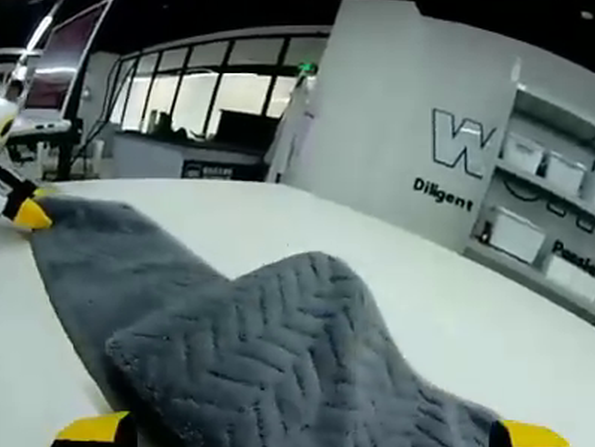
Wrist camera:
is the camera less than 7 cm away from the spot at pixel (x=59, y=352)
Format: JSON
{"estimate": false}
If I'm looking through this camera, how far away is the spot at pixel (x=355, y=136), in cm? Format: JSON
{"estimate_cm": 267.9}
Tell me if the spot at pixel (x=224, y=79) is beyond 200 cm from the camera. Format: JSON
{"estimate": true}
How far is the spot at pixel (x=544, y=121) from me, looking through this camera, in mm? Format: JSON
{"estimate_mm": 1812}
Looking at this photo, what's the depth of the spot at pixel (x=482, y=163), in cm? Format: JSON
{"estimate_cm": 221.7}
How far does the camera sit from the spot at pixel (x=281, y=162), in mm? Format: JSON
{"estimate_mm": 2682}
